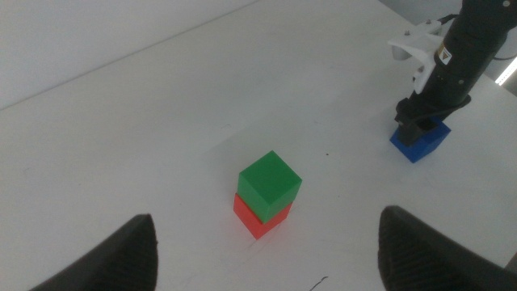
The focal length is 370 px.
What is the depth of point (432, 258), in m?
0.086
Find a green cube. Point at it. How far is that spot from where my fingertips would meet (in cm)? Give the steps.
Where the fingertips would meet: at (270, 240), depth ~ 11.9 cm
Green cube: at (270, 182), depth ~ 39.3 cm
Forward = object depth - fingertip depth = 39.3 - 11.9 = 27.4 cm
Right of the fingertips ~ 0.9 cm
Down from the fingertips ~ 0.8 cm
Distance = sqrt(forward**2 + right**2 + down**2) = sqrt(27.4**2 + 0.9**2 + 0.8**2) = 27.4 cm
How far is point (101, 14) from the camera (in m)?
0.532
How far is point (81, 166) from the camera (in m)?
0.525
